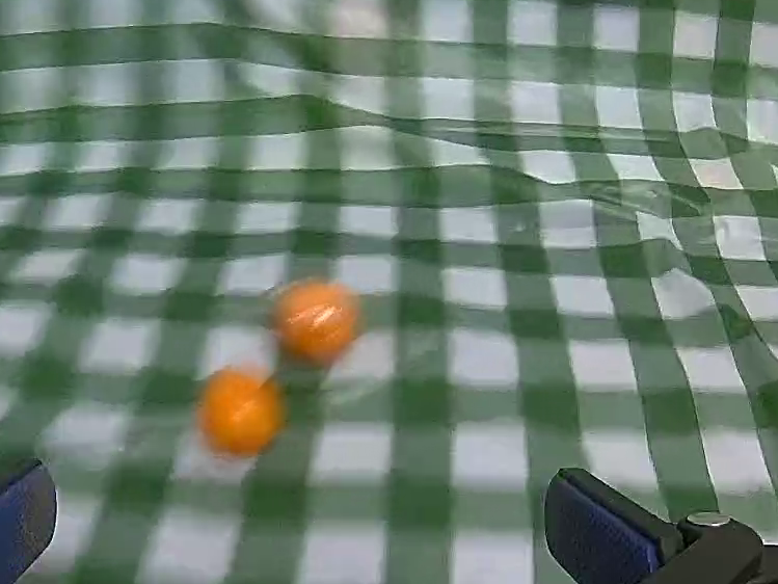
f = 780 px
Q: Can you confirm whether the orange fruit located at (241, 415) is wider than 0.049 meters?
[1] Yes
[2] No
A: 2
Q: If we moved the orange fruit located at (241, 415) instead of the camera, which way sideways would it need to go to be horizontally centred in the photo?
[1] left
[2] right
A: 2
